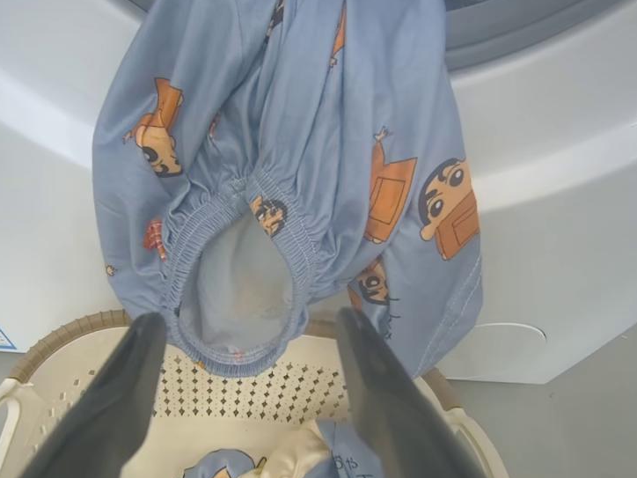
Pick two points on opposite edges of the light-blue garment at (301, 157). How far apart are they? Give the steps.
Actual size ≈ 17.2 cm
Edges: (93, 157), (464, 157)
Size in the image = 464 − 93 = 371 px
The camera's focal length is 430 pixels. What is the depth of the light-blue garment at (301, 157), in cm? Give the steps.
Distance from the camera = focal length × actual size / size in the image = 430 × 17.2 / 371 = 19.9 cm
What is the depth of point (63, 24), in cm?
18.5
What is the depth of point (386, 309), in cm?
23.0
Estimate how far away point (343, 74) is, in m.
0.172
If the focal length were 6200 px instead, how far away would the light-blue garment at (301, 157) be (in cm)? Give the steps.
Distance from the camera = focal length × actual size / size in the image = 6200 × 17.2 / 371 = 287.4 cm
